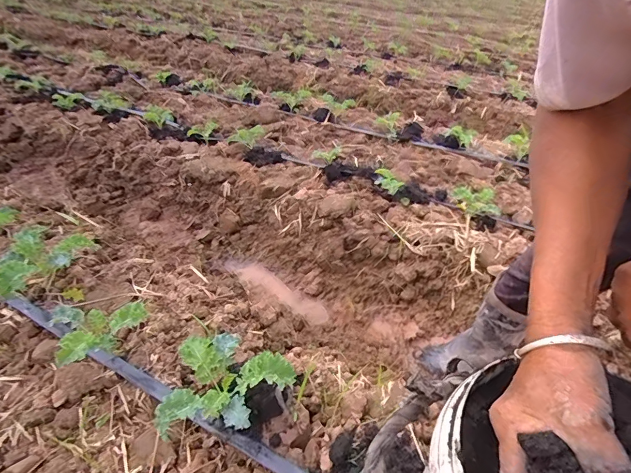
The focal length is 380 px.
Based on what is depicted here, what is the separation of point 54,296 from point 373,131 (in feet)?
4.138

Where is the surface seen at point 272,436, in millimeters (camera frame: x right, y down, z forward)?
(-62, 289, 548)

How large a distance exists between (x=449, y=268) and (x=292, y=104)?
113.0 centimetres

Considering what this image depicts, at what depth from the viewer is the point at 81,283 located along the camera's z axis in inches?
30.91

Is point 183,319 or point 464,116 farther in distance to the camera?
point 464,116

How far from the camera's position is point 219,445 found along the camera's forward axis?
54.2 cm

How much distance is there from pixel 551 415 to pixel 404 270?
75.0 cm

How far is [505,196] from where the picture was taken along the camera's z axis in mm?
1224

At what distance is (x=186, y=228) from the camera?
1250 millimetres

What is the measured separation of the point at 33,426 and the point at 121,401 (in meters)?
0.124

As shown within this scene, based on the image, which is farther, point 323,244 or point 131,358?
point 323,244

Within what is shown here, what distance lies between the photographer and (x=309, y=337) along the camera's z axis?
2.676 feet

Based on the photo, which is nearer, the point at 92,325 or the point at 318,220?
the point at 92,325

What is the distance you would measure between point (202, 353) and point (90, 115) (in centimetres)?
160.3

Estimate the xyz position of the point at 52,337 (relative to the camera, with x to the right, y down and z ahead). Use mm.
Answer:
(-483, 185, 699)

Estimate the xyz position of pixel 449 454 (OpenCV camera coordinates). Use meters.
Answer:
(0.108, 0.175, 0.306)

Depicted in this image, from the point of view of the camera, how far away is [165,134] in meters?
1.525

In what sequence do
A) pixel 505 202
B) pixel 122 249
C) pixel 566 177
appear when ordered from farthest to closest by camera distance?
pixel 505 202
pixel 122 249
pixel 566 177

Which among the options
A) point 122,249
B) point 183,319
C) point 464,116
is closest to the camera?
point 183,319

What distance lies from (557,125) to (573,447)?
24.0 cm

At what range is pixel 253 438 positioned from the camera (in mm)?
549

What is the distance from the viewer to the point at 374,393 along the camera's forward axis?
0.611 metres

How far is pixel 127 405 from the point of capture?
1.933 ft
